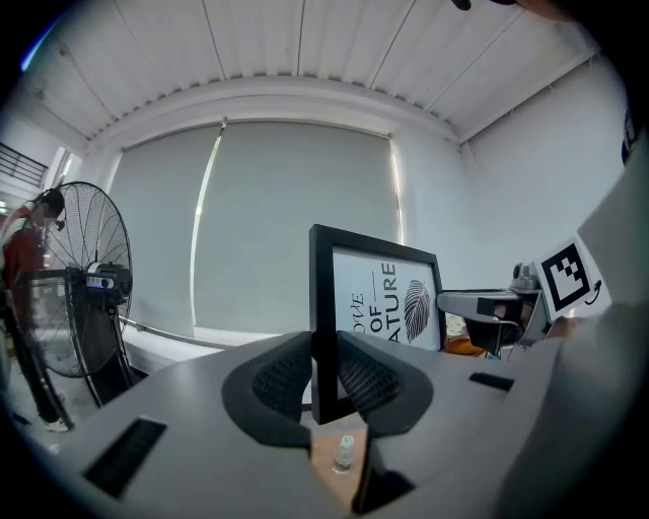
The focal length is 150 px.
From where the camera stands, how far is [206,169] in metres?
1.238

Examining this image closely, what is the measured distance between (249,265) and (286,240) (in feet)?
1.292

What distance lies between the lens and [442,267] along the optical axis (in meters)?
1.396

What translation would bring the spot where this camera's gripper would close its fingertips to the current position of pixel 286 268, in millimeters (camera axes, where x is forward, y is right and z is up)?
(1230, -355, -42)

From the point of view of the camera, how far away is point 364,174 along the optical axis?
1.518 meters

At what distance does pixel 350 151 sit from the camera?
1.506m

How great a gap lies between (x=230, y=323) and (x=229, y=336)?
1.053 ft

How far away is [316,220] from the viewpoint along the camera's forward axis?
140.5 cm

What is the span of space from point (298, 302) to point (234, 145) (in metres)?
1.774

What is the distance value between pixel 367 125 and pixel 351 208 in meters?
1.153

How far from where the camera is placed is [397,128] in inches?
58.20

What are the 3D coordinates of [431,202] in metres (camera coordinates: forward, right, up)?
(1.416, 1.143, 0.597)

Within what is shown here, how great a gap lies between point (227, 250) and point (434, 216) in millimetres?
2087

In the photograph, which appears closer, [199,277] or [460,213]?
[199,277]

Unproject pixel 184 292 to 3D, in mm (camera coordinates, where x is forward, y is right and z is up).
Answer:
(1168, -1379, -343)

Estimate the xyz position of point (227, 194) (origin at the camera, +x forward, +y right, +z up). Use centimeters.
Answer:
(127.2, -94.0, 60.9)

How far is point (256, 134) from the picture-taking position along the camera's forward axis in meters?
1.335

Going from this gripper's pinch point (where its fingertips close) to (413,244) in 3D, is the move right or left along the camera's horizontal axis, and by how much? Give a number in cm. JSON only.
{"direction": "right", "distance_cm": 86.1}

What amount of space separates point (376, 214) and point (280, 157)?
1151 mm

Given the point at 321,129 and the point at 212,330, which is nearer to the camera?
the point at 212,330

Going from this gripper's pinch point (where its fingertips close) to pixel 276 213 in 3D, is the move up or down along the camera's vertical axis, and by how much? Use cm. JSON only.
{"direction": "up", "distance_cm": 45.8}

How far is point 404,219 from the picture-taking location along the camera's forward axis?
1.518m

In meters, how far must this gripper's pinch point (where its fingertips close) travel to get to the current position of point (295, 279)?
1.276

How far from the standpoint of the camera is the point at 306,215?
1.391m
